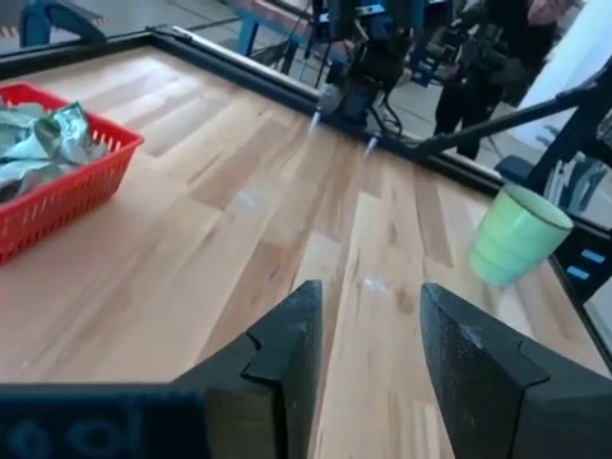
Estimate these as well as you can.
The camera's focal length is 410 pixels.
camera to the bin at <50, 211> distance pls
Answer in centimeters. Tell me briefly.
The bin at <50, 211> is at a depth of 29.1 cm.
At what distance from the camera does the point at <199, 277> appear in centimeters? Use a full sentence.
From the viewpoint of this photo, the point at <199, 277> is 33.0 cm away.
Of the two, the point at <92, 59> and the point at <172, 149>, which one is farther back? Use a full sentence.
Measured from the camera, the farther of the point at <92, 59> and the point at <172, 149> is the point at <92, 59>.
Work out how far the point at <109, 249> is from the camera's viewpoint. Answer in centimeters. Use a full sentence.
From the viewpoint of this photo, the point at <109, 249> is 32.2 cm away.
In terms of distance to the camera, which is greater: the point at <92, 193> or the point at <254, 32>? Use a full sentence.
Between the point at <92, 193> and the point at <254, 32>, the more distant from the lens is the point at <254, 32>.
